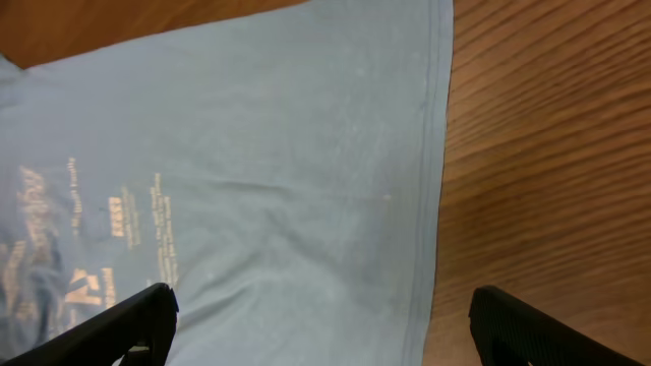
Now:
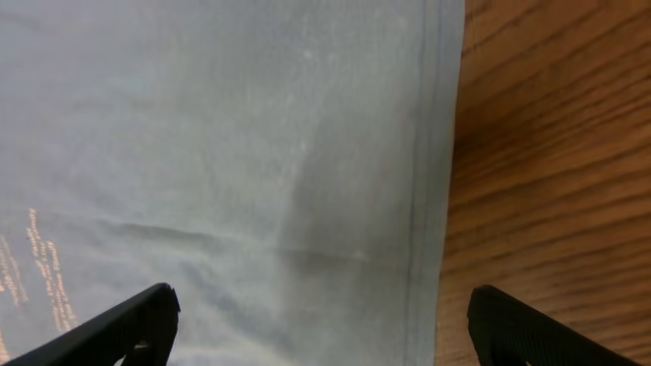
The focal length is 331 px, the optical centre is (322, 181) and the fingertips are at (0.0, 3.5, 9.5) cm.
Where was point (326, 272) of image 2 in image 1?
[363, 210]
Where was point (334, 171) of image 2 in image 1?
[373, 143]
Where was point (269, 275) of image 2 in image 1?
[324, 214]
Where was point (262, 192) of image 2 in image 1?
[325, 157]
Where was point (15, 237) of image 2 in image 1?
[140, 194]
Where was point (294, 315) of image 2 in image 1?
[340, 243]
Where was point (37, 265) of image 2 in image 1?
[153, 215]
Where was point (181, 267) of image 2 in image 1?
[262, 211]
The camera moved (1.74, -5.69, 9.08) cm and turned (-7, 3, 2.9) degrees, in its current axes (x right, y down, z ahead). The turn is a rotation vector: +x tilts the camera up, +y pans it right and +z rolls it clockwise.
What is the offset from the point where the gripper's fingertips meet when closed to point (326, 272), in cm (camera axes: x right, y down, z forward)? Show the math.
Match in image 1: (363, 210)
Lens distortion: small
With the camera's turn undone = (363, 210) rotated by (7, -3, -2.9) degrees = (346, 168)
Disparity in y = 168 − 272 = -104 px
Pixels from centre = 168 − 181 = -13 px
Depth = (focal length × move down − pixels from centre × move ahead) ÷ disparity = (331 × (-5.69) − (-13) × 9.08) ÷ (-104) = (-1883.39 − (-118.04)) ÷ (-104) = -1765.35 ÷ (-104) = 17.0 cm
Right of the camera = (x − centre x) × depth ÷ focal length = (326 − 322) × 17.0 ÷ 331 = 0.2 cm
Down from the camera = (y − centre y) × depth ÷ focal length = (272 − 181) × 17.0 ÷ 331 = 4.7 cm
From the fingertips = (right, down, depth) − fingertips = (0.2, 4.7, 17.0) − (0.0, 3.5, 9.5) = (0.2, 1.2, 7.5) cm
Between the fingers? no
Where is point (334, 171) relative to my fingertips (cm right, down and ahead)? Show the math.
Match in image 1: (373, 143)
Lens distortion: small
With the camera's turn undone = (373, 143) rotated by (7, -3, -2.9) degrees = (353, 99)
Disparity in y = 99 − 171 = -72 px
Pixels from centre = 99 − 181 = -82 px
Depth = (focal length × move down − pixels from centre × move ahead) ÷ disparity = (331 × (-5.69) − (-82) × 9.08) ÷ (-72) = (-1883.39 − (-744.56)) ÷ (-72) = -1138.83 ÷ (-72) = 15.8 cm
Right of the camera = (x − centre x) × depth ÷ focal length = (334 − 322) × 15.8 ÷ 331 = 0.6 cm
Down from the camera = (y − centre y) × depth ÷ focal length = (171 − 181) × 15.8 ÷ 331 = -0.5 cm
From the fingertips = (right, down, depth) − fingertips = (0.6, -0.5, 15.8) − (0.0, 3.5, 9.5) = (0.6, -4.0, 6.3) cm
Between the fingers? no
